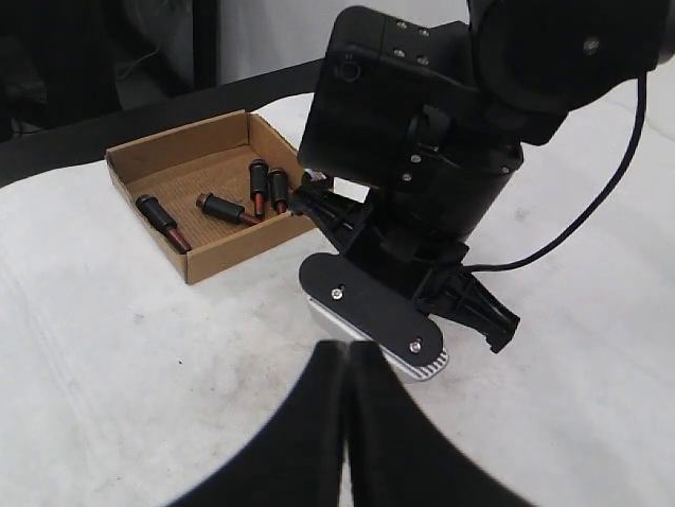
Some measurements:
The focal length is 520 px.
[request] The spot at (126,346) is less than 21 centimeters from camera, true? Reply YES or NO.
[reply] NO
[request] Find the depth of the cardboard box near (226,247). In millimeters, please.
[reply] 441 millimeters
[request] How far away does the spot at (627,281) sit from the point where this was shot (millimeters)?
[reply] 531 millimeters
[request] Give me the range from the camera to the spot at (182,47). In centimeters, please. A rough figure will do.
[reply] 164 centimeters
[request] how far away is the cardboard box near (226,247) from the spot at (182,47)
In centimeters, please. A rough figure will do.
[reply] 142 centimeters
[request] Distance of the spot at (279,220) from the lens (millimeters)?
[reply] 463 millimeters
